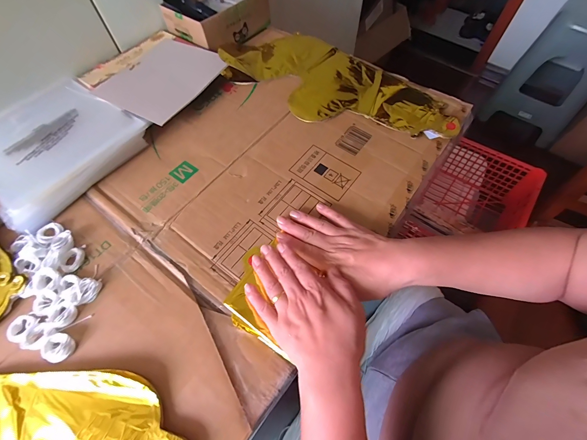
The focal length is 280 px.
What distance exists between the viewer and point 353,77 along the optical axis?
1.726 ft

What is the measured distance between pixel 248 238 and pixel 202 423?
202mm

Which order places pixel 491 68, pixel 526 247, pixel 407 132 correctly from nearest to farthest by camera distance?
pixel 526 247
pixel 407 132
pixel 491 68

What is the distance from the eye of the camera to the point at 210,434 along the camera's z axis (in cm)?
27.2

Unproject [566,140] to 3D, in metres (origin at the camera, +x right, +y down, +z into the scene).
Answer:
(1.467, -0.428, 1.497)

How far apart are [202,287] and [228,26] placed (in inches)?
20.23

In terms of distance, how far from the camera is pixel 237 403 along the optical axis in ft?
0.931

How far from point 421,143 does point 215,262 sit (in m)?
0.373

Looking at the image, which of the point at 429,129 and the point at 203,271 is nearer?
the point at 203,271

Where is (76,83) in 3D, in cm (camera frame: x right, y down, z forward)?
(-38.7, -24.3, 49.9)

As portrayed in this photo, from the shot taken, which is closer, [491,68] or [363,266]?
[363,266]

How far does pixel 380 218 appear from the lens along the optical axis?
39.0 centimetres

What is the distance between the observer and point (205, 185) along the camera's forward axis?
0.411 m

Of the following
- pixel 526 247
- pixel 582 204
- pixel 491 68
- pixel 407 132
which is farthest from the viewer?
pixel 491 68

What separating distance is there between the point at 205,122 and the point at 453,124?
0.415 metres

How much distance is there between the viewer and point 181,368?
0.979ft

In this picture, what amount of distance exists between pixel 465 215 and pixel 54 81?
3.436ft

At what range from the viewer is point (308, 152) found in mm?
442

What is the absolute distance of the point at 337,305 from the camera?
0.915ft

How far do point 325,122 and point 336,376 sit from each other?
0.380 m

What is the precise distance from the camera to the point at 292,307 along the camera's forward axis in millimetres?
289

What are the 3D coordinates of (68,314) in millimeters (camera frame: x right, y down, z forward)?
(-257, 108, 319)

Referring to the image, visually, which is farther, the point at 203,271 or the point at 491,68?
the point at 491,68
